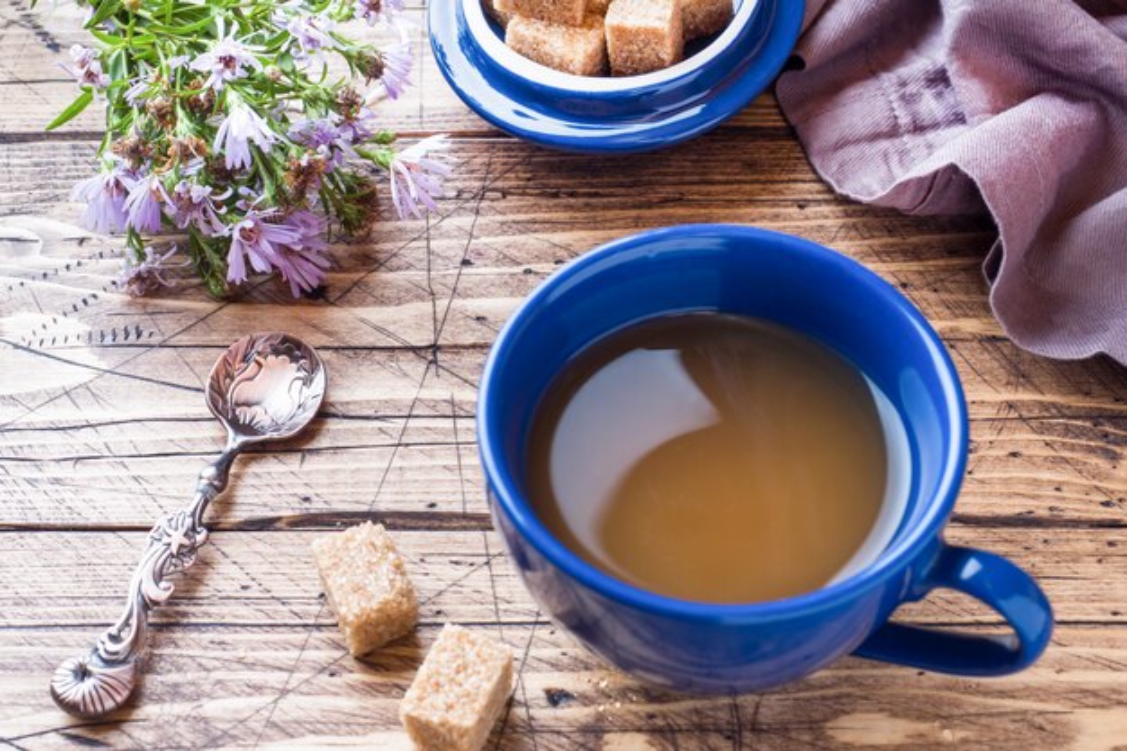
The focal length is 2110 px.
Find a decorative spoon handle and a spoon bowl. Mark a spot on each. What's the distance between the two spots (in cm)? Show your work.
Decorative spoon handle: pixel (148, 591), depth ≈ 48.8 cm
Spoon bowl: pixel (265, 388), depth ≈ 52.8 cm
Gap across the image ≈ 5.2 cm
Depth gap = 52.8 − 48.8 = 4.0 cm
Straight-line distance = √(gap across the image² + depth gap²) = √(5.2² + 4.0²) = 6.6 cm
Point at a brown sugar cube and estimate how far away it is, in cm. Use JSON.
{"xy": [366, 586], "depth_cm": 47.8}
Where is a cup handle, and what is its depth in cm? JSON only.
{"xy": [973, 647], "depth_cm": 44.2}
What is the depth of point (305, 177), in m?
0.54
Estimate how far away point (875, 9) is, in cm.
58.6
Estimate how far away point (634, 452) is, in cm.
46.1
